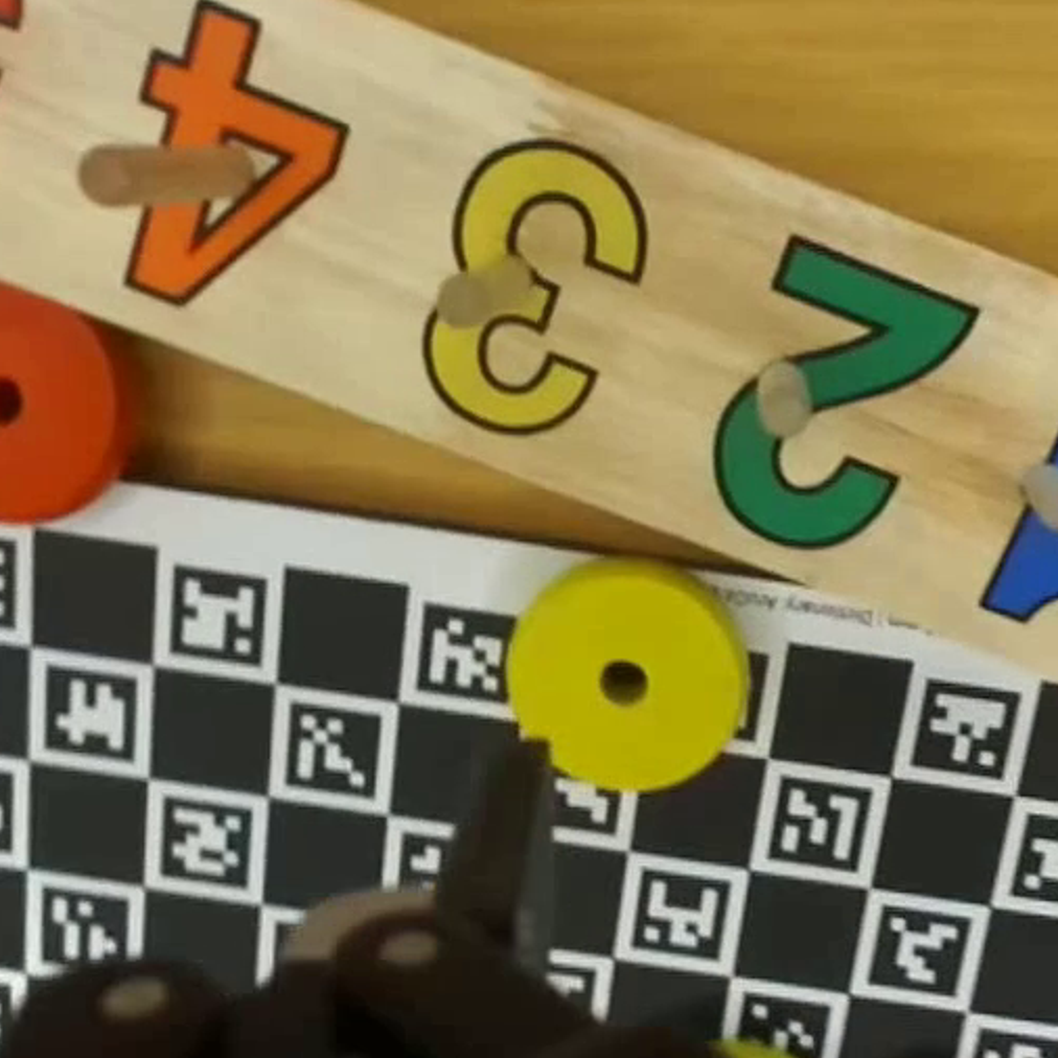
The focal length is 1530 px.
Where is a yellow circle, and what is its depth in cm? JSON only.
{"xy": [630, 655], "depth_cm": 23.1}
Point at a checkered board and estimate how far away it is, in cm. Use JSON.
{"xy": [15, 749], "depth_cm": 25.1}
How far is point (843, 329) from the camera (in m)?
0.21
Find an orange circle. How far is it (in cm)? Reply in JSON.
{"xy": [7, 389], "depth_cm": 23.1}
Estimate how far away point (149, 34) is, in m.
0.21
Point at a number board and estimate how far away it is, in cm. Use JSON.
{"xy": [722, 268], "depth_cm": 21.1}
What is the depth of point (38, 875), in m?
0.26
